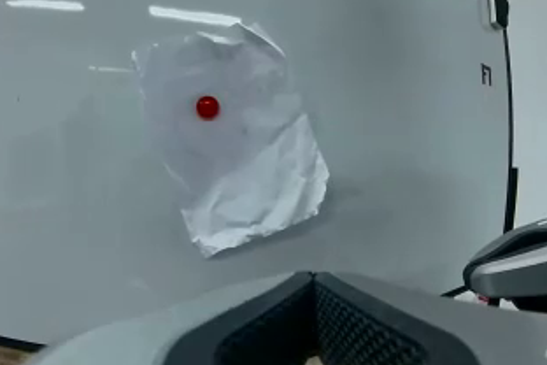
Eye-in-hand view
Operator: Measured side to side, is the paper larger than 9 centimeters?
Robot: yes
